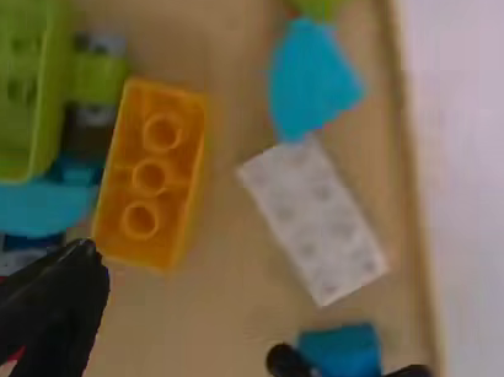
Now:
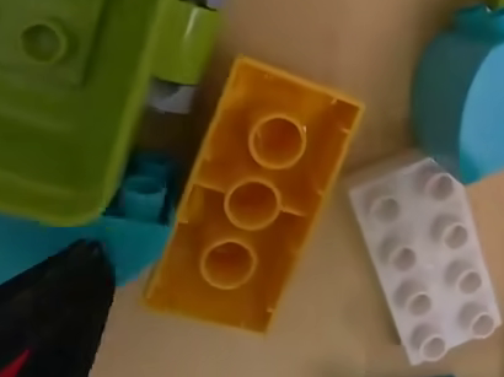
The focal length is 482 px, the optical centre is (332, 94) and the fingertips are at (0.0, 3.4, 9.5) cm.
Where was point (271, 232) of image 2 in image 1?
[166, 195]
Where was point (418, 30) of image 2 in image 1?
[268, 45]
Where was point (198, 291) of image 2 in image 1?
[123, 241]
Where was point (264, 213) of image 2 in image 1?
[160, 183]
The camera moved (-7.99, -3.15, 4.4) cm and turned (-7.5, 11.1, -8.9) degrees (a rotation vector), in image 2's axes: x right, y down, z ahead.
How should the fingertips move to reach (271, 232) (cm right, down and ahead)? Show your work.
In image 1: (166, 195)
Lens distortion: small
With the camera's turn undone = (166, 195) rotated by (7.5, -11.1, 8.9) degrees = (46, 101)
Disparity in x = 46 - 271 = -225 px
Pixels from centre = 46 - 332 = -286 px
Depth = (focal length * move right - pixels from centre * move ahead) / disparity = (482 * (-7.99) - (-286) * 4.4) / (-225) = (-3851.18 - (-1258.4)) / (-225) = -2592.78 / (-225) = 11.5 cm
Right of the camera = (x - centre x) * depth / focal length = (271 - 332) * 11.5 / 482 = -1.5 cm
Down from the camera = (y - centre y) * depth / focal length = (232 - 94) * 11.5 / 482 = 3.3 cm
From the fingertips = (right, down, depth) - fingertips = (-1.5, 3.3, 11.5) - (0.0, 3.4, 9.5) = (-1.5, -0.1, 2.0) cm
If I closed now, would that point be between the fingertips? no
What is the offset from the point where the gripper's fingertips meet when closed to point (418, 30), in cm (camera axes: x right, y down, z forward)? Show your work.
In image 1: (268, 45)
Lens distortion: small
With the camera's turn undone = (268, 45) rotated by (7.5, -11.1, 8.9) degrees = (181, -41)
Disparity in x = 181 - 418 = -237 px
Pixels from centre = 181 - 332 = -151 px
Depth = (focal length * move right - pixels from centre * move ahead) / disparity = (482 * (-7.99) - (-151) * 4.4) / (-237) = (-3851.18 - (-664.4)) / (-237) = -3186.78 / (-237) = 13.4 cm
Right of the camera = (x - centre x) * depth / focal length = (418 - 332) * 13.4 / 482 = 2.4 cm
Down from the camera = (y - centre y) * depth / focal length = (30 - 94) * 13.4 / 482 = -1.8 cm
From the fingertips = (right, down, depth) - fingertips = (2.4, -1.8, 13.4) - (0.0, 3.4, 9.5) = (2.4, -5.2, 3.9) cm
If I closed now, would that point be between the fingertips? no
